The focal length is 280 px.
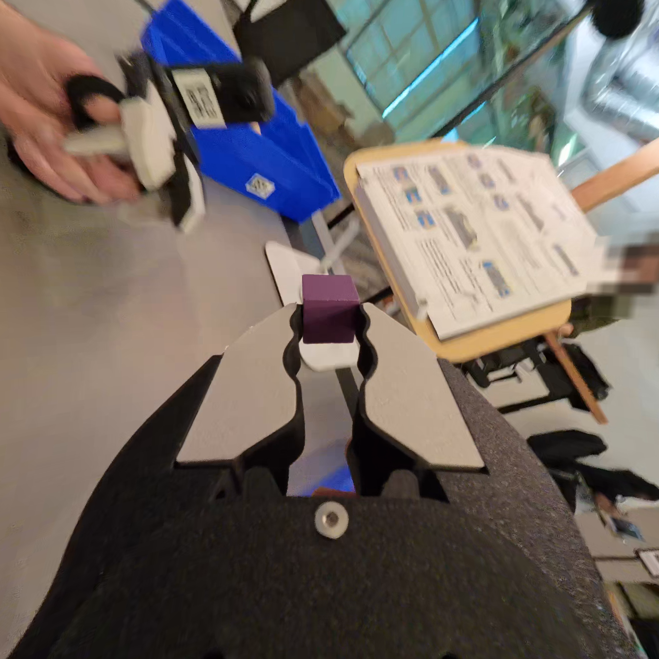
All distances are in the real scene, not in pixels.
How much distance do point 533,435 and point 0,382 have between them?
468.9cm

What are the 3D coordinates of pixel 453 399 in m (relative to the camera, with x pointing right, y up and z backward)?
(0.035, -0.020, -0.078)

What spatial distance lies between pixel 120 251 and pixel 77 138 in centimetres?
11.2

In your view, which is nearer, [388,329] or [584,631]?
[584,631]

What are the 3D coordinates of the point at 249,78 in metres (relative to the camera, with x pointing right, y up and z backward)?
(-0.067, 0.210, -0.231)

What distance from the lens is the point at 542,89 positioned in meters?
3.27

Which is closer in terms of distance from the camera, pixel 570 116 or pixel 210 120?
pixel 210 120

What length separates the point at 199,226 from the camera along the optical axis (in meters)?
0.35

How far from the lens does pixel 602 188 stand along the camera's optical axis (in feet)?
6.51

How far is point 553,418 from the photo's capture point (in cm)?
354.5

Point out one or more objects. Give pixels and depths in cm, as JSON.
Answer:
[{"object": "white flat plate", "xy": [285, 267], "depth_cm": 45.8}, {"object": "instruction board", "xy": [463, 232], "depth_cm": 39.1}, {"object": "purple cube", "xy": [330, 315], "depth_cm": 12.5}]

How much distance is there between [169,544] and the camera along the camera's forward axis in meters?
0.05

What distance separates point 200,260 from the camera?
331 mm

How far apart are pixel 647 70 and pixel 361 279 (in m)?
2.87

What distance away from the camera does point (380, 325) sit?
4.28 inches

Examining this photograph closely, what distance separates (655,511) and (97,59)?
5.43 metres

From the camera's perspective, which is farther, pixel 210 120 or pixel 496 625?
pixel 210 120

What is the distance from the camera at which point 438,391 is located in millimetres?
80
